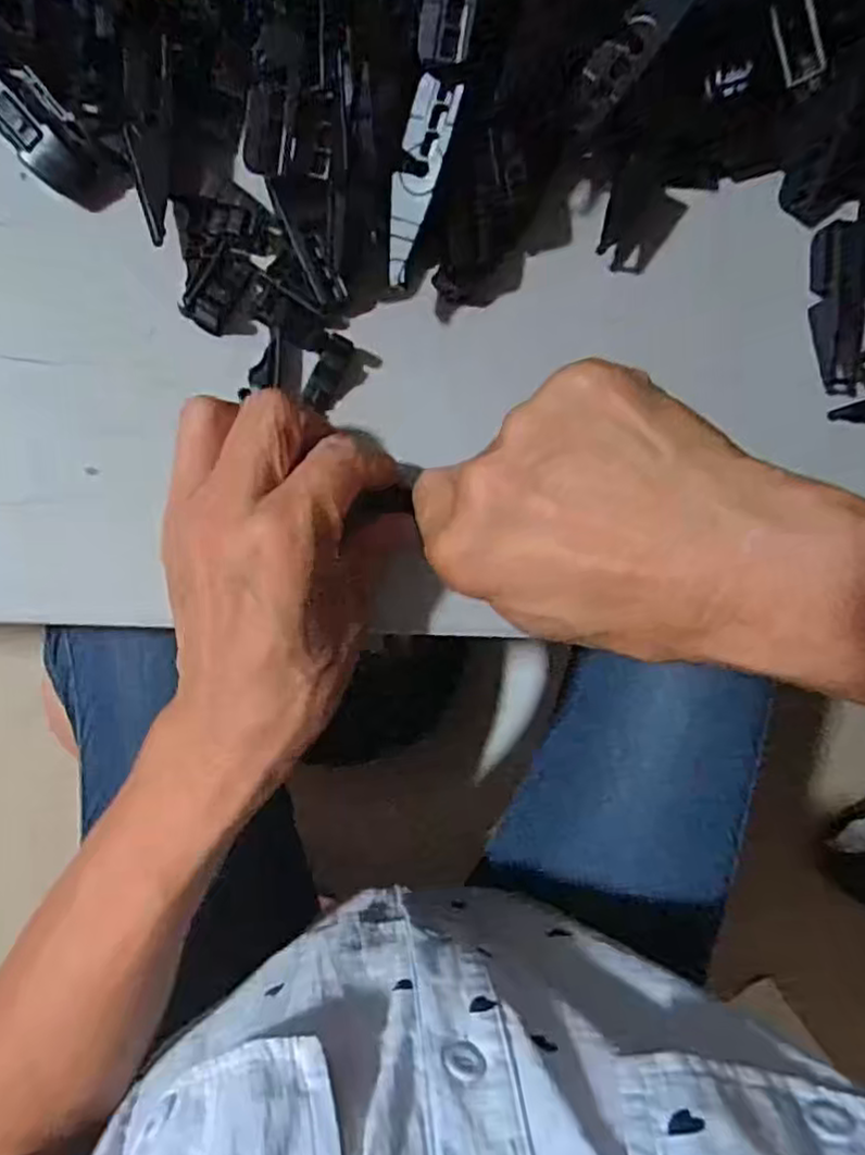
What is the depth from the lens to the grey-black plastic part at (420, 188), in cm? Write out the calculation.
Opposite edges: (446, 86), (390, 283)
Physical size across the line of sight: about 6.9 cm
Size in the image = sqrt((446 - 390)^2 + (283 - 86)^2) = 205 px
Focal length: about 730 px
Distance = focal length * physical size / size in the image = 730 * 6.9 / 205 = 24.6 cm
